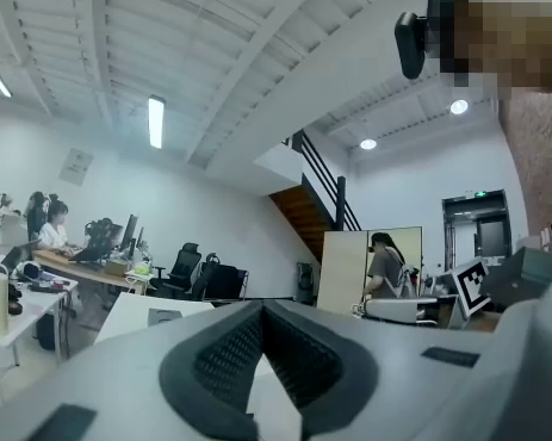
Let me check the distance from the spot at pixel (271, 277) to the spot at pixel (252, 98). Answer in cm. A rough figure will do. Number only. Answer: 504
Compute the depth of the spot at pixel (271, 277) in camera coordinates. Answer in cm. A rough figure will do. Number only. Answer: 579
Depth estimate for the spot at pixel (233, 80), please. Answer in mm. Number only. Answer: 1861
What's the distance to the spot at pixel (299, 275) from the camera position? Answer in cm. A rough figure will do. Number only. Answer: 635
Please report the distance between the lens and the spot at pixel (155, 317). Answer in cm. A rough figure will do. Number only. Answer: 76
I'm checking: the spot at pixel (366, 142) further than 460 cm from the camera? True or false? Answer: true
